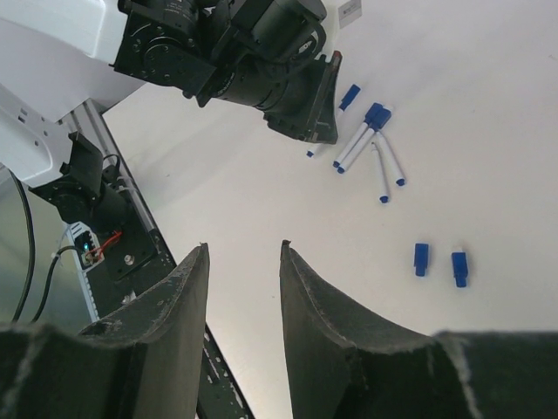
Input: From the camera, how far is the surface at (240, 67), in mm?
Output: 323 millimetres
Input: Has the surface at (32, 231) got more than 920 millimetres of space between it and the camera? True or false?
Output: false
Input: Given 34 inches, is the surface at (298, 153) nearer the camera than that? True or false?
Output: true
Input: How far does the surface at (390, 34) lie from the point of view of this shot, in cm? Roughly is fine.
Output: 57 centimetres
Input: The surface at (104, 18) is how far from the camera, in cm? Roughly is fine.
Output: 26 centimetres
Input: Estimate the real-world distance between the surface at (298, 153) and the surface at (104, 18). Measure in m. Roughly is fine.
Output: 0.30 metres
